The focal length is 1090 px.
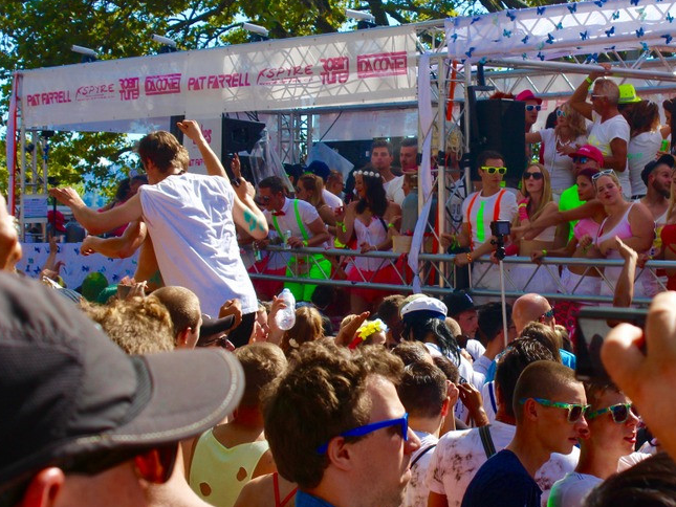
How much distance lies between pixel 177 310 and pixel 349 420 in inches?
52.9

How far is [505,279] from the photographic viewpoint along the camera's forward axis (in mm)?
10109

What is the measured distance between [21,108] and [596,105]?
28.4 ft

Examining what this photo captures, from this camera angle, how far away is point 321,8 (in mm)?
19904

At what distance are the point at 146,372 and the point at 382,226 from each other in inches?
417

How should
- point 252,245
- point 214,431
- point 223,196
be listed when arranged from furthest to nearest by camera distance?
point 252,245 → point 223,196 → point 214,431

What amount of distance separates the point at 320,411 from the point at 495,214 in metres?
7.67

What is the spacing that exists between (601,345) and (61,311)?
0.69 meters

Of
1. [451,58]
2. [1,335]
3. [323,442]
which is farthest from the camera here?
[451,58]

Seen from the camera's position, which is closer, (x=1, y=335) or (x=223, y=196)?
(x=1, y=335)

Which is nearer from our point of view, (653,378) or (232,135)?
(653,378)

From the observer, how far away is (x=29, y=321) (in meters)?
1.22

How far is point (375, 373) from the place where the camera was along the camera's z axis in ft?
9.76

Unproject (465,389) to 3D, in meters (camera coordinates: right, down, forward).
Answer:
(0.51, 0.54, 4.37)

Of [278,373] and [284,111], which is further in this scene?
[284,111]

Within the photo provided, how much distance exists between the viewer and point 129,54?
71.1 feet

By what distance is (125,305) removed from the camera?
316 centimetres

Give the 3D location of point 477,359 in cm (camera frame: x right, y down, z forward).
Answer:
(79, 61, 621)

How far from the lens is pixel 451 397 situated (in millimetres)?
4238

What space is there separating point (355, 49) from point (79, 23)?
10.2 m

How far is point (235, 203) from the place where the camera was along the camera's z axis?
621 cm

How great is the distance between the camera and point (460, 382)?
4643mm

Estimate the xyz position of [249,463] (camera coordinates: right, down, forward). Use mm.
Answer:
(-293, 705, 3729)
